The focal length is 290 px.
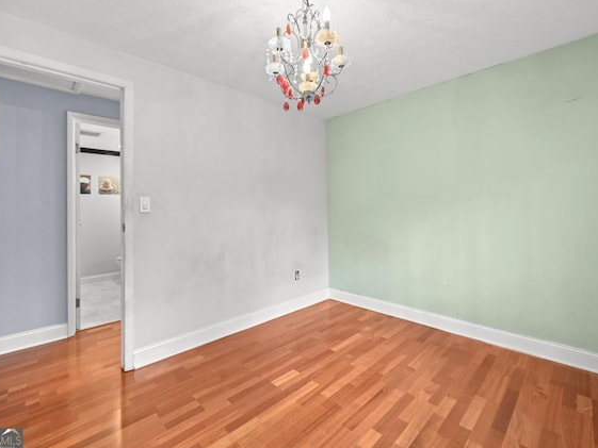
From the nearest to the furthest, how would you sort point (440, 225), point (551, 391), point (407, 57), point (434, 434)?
point (434, 434)
point (551, 391)
point (407, 57)
point (440, 225)

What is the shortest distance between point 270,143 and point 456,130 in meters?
1.87

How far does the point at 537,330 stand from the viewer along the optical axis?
2332 mm

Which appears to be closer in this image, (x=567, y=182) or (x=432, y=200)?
(x=567, y=182)

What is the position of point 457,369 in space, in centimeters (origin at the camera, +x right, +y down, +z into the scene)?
(119, 109, 216)

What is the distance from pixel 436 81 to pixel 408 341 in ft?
8.10

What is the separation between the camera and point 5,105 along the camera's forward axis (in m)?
2.48

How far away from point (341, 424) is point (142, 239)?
1.92 metres

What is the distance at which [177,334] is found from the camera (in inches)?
97.2

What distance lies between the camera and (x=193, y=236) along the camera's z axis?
2577 millimetres

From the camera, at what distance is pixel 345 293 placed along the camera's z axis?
12.1 feet

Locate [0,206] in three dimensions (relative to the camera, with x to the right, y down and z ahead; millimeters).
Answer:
(-2590, -148, 2469)

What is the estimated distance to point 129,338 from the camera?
2203 mm

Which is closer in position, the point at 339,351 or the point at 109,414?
the point at 109,414

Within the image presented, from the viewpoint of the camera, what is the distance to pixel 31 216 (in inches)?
103

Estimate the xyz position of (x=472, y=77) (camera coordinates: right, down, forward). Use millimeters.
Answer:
(1574, -1333, 2603)

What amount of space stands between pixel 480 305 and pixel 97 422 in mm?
3012

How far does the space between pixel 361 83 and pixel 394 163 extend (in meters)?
0.92

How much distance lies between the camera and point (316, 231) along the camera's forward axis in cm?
376

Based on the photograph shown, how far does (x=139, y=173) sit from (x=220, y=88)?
3.74 feet

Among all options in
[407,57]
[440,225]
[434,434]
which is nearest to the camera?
[434,434]

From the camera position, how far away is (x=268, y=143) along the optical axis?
316 cm

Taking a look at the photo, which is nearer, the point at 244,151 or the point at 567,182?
the point at 567,182
